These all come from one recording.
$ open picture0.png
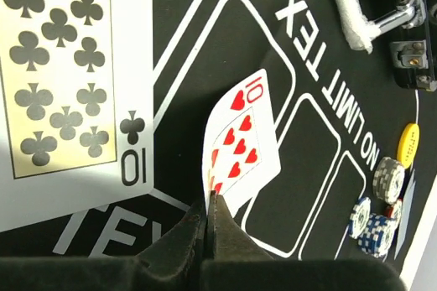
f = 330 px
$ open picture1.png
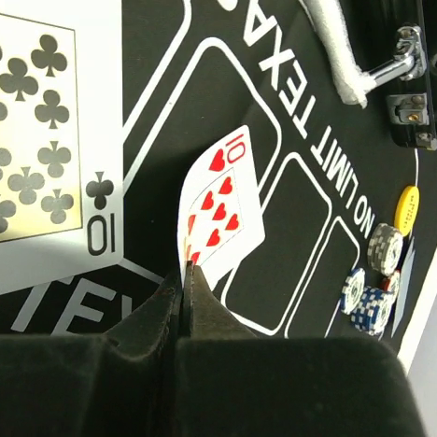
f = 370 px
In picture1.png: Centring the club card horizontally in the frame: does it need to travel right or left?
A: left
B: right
B
